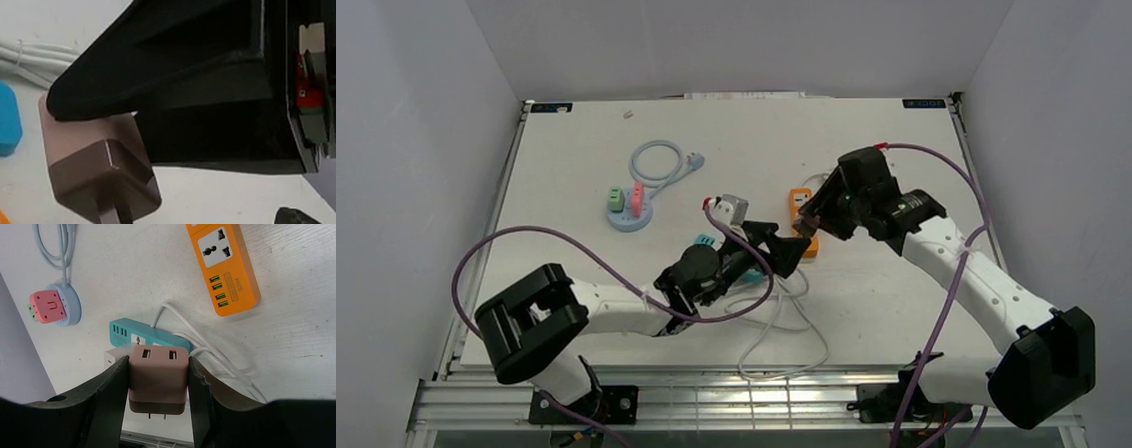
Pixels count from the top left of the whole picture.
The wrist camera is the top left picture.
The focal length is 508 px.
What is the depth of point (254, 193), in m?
0.527
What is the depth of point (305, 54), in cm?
13.7
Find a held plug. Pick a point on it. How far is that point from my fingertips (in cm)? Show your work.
Where the fingertips would meet: pixel (134, 218), depth ~ 14.9 cm
Held plug: pixel (100, 171), depth ~ 16.1 cm
Forward = object depth - fingertip depth = 16.1 - 14.9 = 1.2 cm
Right of the fingertips ~ -1.1 cm
Down from the fingertips ~ -1.4 cm
Total distance = sqrt(forward**2 + right**2 + down**2) = sqrt(1.2**2 + (-1.1)**2 + (-1.4)**2) = 2.1 cm
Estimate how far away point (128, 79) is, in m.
0.162
